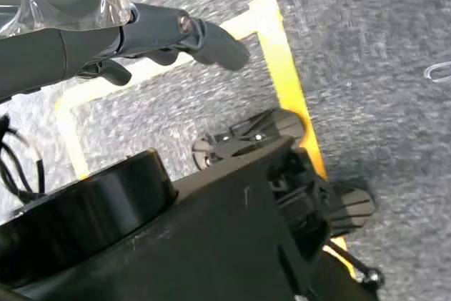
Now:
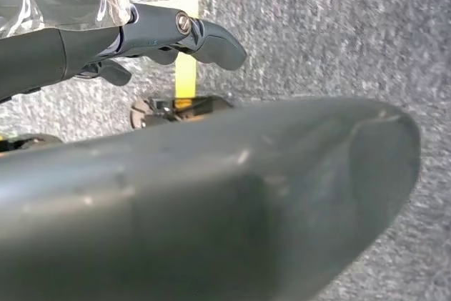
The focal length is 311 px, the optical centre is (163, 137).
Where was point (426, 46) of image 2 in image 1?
out of view
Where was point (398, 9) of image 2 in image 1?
out of view
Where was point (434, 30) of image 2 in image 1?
out of view
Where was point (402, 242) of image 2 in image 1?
out of view
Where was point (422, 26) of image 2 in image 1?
out of view
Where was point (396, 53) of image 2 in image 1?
out of view
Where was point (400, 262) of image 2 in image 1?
out of view
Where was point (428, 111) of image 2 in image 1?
out of view
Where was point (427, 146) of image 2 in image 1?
out of view
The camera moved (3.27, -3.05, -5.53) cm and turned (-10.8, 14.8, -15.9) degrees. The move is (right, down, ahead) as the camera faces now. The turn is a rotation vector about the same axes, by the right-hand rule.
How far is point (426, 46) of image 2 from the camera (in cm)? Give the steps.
Match in image 1: out of view, so can't triangulate
Depth ~ 54.2 cm
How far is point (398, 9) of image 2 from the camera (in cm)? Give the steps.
Match in image 1: out of view, so can't triangulate
Depth ~ 54.3 cm
